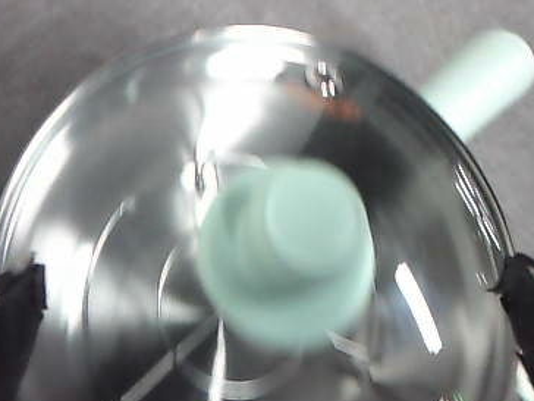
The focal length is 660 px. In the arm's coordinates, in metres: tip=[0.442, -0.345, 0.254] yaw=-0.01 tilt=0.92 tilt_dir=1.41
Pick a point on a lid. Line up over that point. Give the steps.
Lid: pixel (184, 356)
Where the gripper would land: (242, 342)
Offset right in the image ≈ -0.012 m
Offset up in the image ≈ 0.007 m (measured parallel to the ground, though from here the point appears below the landing spot)
Image right, in the arm's axes = (cos(yaw), sin(yaw)) = (cos(-0.01), sin(-0.01)) = (1.000, -0.010)
Image up, in the arm's axes = (-sin(yaw), cos(yaw)) = (0.010, 1.000)
Move = offset right * image right + offset up * image up = -0.012 * (1.000, -0.010) + 0.007 * (0.010, 1.000) = (-0.012, 0.007) m
Goal = tip + move = (0.442, -0.345) + (-0.012, 0.007) = (0.430, -0.338) m
Distance to move = sqrt((-0.012)^2 + 0.007^2) = 0.014 m
Already lined up (within 0.02 m)? 0.014 < 0.02, so yes
